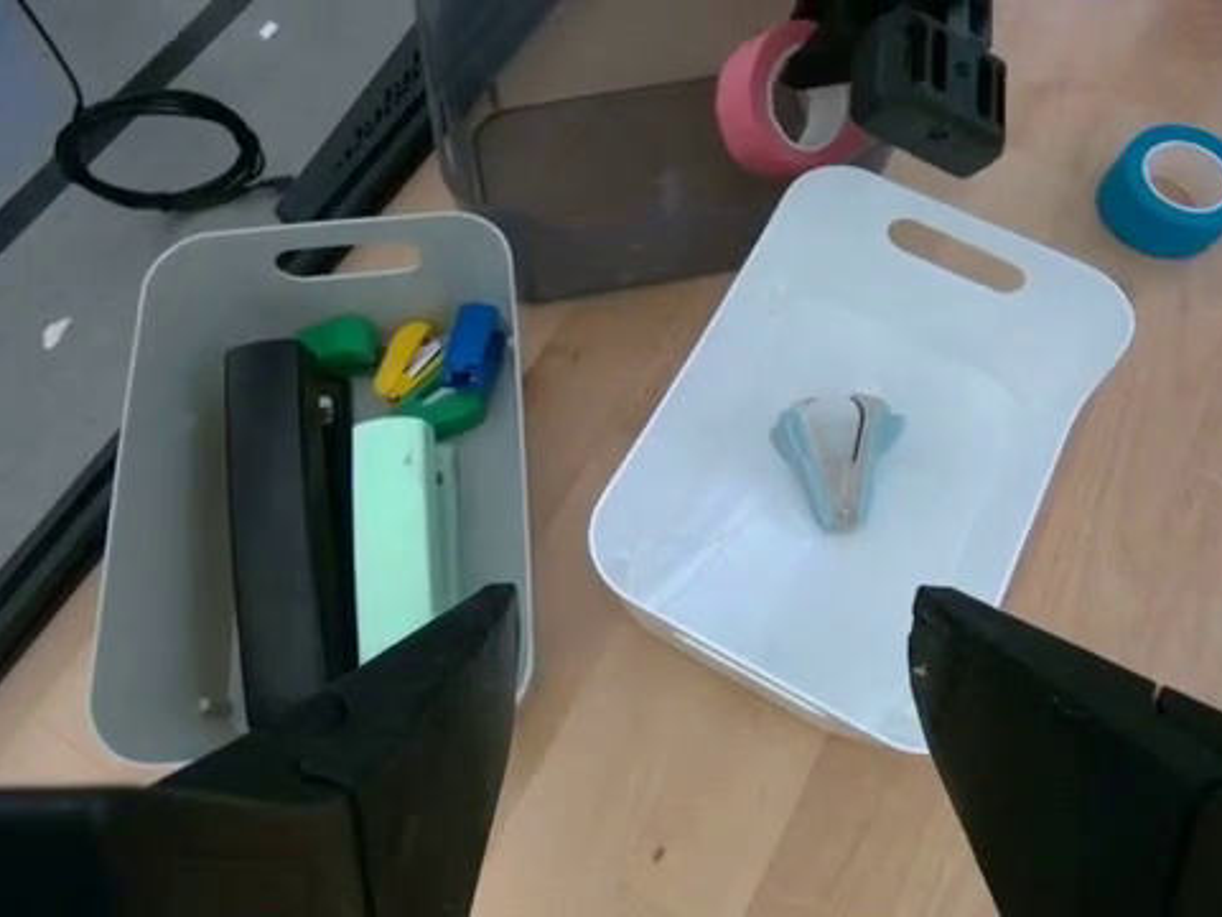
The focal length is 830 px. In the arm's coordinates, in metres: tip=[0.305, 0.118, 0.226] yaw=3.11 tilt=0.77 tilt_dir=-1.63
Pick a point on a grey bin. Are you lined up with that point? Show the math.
Grey bin: at (184, 510)
Where the gripper would land, going straight down: (650, 761)
Gap right in the picture ≈ -0.176 m
Gap up in the picture ≈ 0.085 m
Picture right, in the arm's axes = (cos(yaw), sin(yaw)) = (cos(3.11), sin(3.11)) = (-1.000, 0.032)
Picture up, in the arm's axes = (-sin(yaw), cos(yaw)) = (-0.032, -1.000)
Move = gap right × picture right + gap up × picture up = -0.176 × (-1.000, 0.032) + 0.085 × (-0.032, -1.000) = (0.173, -0.091) m
Target = tip + move = (0.305, 0.118) + (0.173, -0.091) = (0.478, 0.027) m
Distance to move = √(0.173² + (-0.091)²) = 0.195 m
Lined up (within 0.02 m)? 0.195 ≥ 0.02, so no
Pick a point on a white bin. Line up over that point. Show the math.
White bin: at (882, 485)
Where the gripper would land, going straight down: (650, 761)
Gap right in the picture ≈ 0.102 m
Gap up in the picture ≈ 0.111 m
Picture right, in the arm's axes = (cos(yaw), sin(yaw)) = (cos(3.11), sin(3.11)) = (-1.000, 0.032)
Picture up, in the arm's axes = (-sin(yaw), cos(yaw)) = (-0.032, -1.000)
Move = gap right × picture right + gap up × picture up = 0.102 × (-1.000, 0.032) + 0.111 × (-0.032, -1.000) = (-0.106, -0.108) m
Target = tip + move = (0.305, 0.118) + (-0.106, -0.108) = (0.199, 0.010) m
Distance to move = √((-0.106)² + (-0.108)²) = 0.151 m
Already lined up (within 0.02 m)? 0.151 ≥ 0.02, so no
